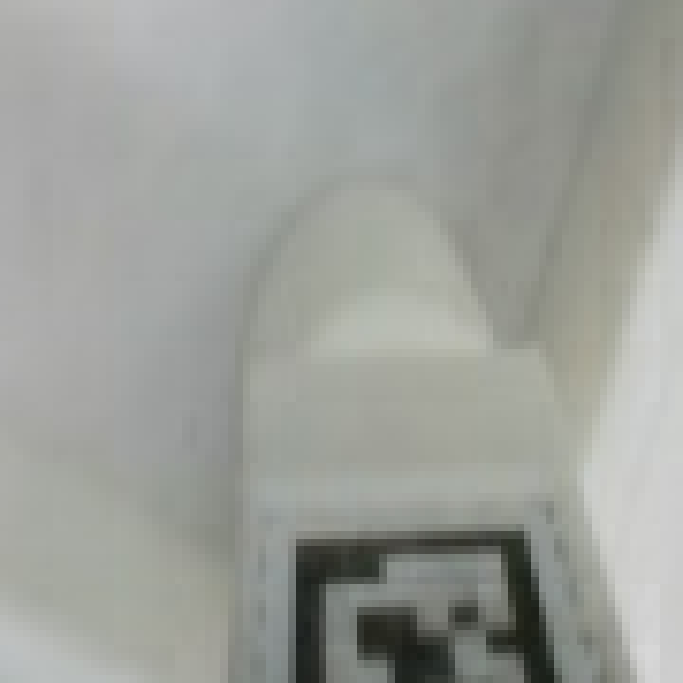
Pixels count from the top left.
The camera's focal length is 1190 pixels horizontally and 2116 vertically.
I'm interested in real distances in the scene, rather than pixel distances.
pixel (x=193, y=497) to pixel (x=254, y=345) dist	1.7 centimetres.
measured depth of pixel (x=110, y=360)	15.7 centimetres.
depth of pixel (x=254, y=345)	15.3 centimetres.
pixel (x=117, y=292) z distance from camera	15.5 centimetres.
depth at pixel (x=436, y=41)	15.5 centimetres.
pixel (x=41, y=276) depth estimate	15.3 centimetres.
